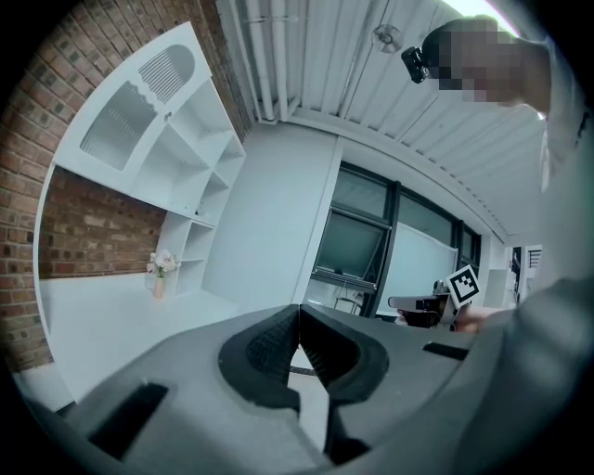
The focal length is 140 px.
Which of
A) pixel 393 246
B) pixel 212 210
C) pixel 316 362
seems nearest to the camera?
pixel 316 362

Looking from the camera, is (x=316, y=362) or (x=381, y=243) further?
(x=381, y=243)

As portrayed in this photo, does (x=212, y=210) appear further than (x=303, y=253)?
No

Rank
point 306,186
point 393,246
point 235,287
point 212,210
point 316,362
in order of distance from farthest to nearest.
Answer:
point 393,246 > point 306,186 > point 235,287 > point 212,210 > point 316,362

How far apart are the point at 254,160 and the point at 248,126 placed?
505 millimetres

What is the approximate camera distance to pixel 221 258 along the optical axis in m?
1.274

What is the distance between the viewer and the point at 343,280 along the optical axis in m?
1.538

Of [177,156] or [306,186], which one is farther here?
[306,186]

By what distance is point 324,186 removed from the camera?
1381mm

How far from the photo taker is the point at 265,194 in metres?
1.354

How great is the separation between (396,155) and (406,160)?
154mm

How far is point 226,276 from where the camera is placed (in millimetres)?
1256

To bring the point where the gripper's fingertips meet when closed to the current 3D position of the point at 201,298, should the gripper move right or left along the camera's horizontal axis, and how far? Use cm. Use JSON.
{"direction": "left", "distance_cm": 66.1}

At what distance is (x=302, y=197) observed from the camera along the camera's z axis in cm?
136.0

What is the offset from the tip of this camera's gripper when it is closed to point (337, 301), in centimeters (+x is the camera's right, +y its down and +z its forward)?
(58.7, 87.2, 177.8)

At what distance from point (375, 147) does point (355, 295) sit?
201.8 centimetres

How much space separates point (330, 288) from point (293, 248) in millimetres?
991

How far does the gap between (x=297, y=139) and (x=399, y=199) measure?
1579 millimetres

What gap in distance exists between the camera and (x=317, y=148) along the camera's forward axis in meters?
1.433

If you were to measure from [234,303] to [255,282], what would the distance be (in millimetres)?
333

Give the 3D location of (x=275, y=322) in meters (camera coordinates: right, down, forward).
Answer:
(-0.013, 0.054, 0.080)

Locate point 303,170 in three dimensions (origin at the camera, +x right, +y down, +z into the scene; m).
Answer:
(0.071, -0.711, 1.394)

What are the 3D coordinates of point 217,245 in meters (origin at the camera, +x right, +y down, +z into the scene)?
(-0.781, 0.079, 1.286)

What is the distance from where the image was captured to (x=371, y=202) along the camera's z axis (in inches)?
73.22

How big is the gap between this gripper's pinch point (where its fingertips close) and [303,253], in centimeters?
119.5

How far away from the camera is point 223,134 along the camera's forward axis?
748mm

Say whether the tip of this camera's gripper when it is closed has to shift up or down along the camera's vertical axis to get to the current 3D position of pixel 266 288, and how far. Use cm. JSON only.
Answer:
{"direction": "down", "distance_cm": 43.1}
